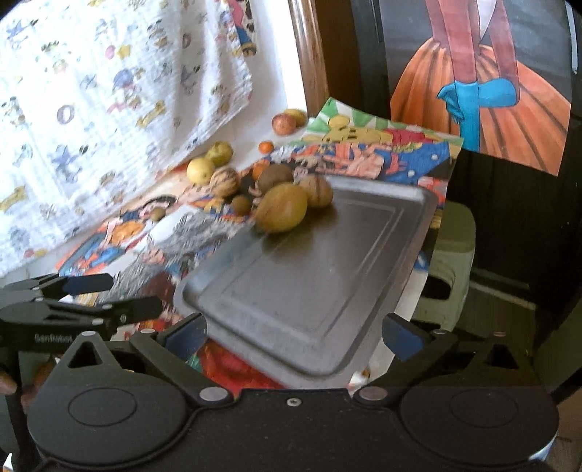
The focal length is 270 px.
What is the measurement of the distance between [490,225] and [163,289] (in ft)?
3.223

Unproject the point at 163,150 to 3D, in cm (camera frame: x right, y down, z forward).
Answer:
(-25.9, -19.8, 46.8)

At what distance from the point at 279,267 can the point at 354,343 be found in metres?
0.121

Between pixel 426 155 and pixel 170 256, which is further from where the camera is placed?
pixel 426 155

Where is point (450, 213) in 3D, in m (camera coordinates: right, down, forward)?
(0.475, -0.111, 0.724)

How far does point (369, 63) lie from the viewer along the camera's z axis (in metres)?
0.696

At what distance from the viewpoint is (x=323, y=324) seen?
22.2 cm

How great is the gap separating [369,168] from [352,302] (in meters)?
0.271

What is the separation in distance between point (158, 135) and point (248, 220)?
276 millimetres

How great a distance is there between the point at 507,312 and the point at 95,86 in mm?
1384

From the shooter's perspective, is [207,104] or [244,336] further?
[207,104]

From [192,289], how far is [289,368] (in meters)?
0.141

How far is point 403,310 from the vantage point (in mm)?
207

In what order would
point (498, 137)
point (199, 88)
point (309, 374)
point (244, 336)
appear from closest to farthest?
point (309, 374) < point (244, 336) < point (199, 88) < point (498, 137)

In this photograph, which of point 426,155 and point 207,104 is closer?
point 426,155

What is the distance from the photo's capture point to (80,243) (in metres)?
0.397

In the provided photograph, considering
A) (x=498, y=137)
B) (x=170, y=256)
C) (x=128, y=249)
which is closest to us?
(x=170, y=256)

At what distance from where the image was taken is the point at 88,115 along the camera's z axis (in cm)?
31.8

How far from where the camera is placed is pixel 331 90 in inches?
25.58

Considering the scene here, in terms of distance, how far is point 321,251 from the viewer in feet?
0.967

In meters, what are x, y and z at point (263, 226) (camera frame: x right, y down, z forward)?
(-0.035, -0.027, 0.313)

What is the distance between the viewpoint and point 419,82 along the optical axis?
64.3 centimetres

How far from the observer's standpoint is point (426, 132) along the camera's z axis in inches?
21.96
